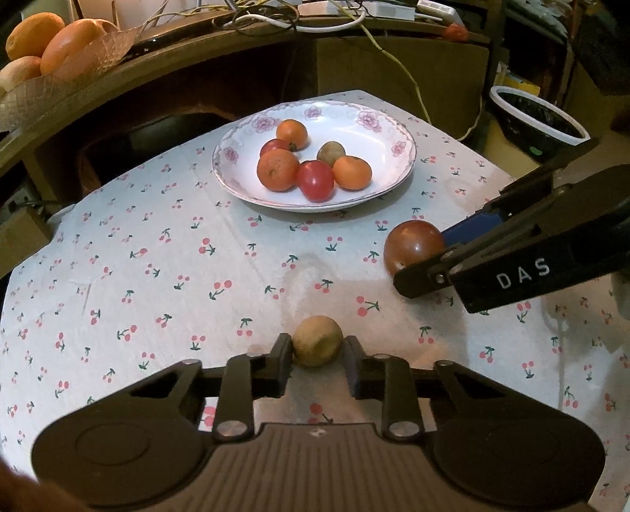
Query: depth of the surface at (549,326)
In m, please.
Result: 0.159 m
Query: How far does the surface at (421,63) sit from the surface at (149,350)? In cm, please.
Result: 55.8 cm
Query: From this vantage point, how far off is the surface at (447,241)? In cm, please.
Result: 18.0 cm
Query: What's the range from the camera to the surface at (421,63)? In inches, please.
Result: 15.4 in
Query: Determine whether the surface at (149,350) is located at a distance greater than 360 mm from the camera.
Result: nope
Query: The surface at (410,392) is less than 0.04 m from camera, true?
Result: nope
